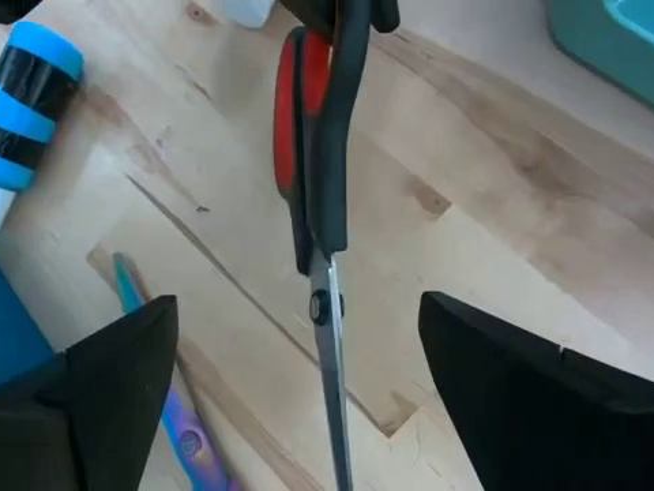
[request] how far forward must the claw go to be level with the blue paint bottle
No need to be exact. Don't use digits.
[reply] Twelve centimetres.
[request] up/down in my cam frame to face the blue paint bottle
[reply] Up.
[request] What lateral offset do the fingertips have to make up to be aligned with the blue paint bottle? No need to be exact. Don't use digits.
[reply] Left: thirteen centimetres.
